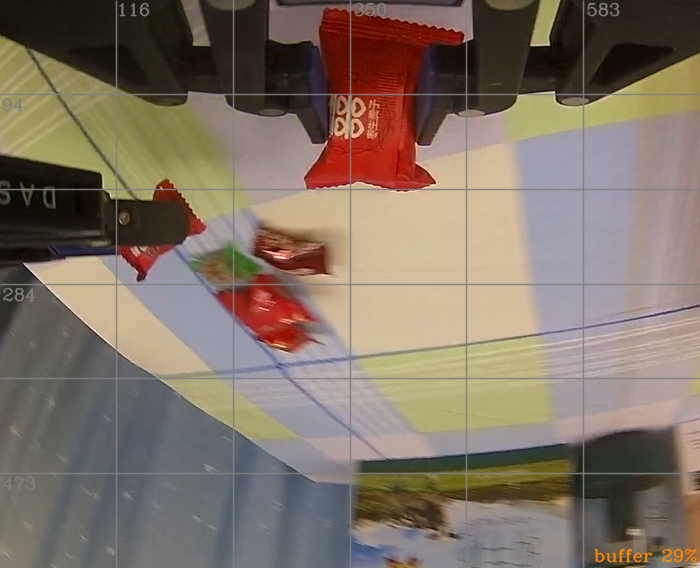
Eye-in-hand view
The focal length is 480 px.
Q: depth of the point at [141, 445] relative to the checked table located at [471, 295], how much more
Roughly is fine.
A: 58 cm
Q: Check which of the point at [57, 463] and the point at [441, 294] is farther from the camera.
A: the point at [57, 463]
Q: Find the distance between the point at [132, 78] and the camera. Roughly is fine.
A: 8 cm
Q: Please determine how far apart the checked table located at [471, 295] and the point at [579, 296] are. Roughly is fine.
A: 7 cm
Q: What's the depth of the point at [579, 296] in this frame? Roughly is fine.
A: 29 cm
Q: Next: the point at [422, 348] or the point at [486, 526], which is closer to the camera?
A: the point at [422, 348]
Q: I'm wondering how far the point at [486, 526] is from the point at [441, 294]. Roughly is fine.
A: 35 cm
